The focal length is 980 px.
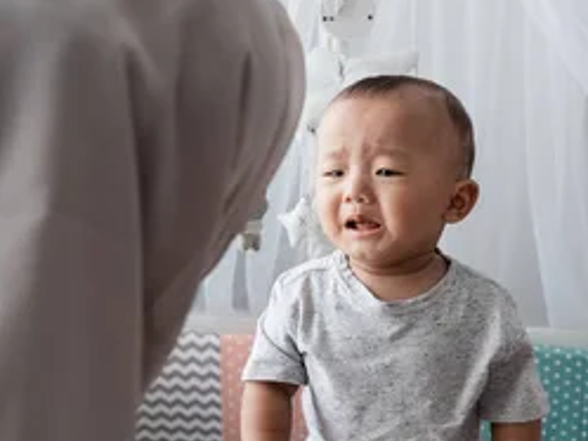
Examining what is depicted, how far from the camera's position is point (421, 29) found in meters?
1.77

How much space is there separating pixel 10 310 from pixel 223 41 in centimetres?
16

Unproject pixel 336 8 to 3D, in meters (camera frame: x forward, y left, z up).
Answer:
(1.51, -0.07, 0.33)

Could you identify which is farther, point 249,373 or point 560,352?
point 560,352

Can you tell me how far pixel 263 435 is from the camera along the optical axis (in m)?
1.18

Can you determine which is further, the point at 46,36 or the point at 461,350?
the point at 461,350

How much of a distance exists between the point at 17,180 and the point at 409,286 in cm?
88

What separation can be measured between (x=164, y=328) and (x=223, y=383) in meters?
1.36

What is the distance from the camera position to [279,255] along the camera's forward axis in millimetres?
1835

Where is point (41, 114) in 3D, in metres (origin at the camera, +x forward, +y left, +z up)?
(0.38, 0.09, 0.04)

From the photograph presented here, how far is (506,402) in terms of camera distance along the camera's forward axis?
45.7 inches

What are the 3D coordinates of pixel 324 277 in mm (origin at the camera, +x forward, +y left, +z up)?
(1269, -41, -74)

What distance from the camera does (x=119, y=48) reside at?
1.33 ft

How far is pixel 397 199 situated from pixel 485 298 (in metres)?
0.18

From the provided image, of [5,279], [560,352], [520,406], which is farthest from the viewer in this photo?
[560,352]

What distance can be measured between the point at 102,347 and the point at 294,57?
0.68ft

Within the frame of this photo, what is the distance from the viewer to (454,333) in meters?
1.19

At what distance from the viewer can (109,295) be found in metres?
0.39

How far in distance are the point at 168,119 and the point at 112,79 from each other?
31 millimetres

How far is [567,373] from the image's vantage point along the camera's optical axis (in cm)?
170

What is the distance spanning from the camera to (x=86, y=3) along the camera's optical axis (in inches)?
16.3

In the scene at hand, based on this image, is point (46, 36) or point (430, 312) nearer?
point (46, 36)

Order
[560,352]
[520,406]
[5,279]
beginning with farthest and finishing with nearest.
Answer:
1. [560,352]
2. [520,406]
3. [5,279]
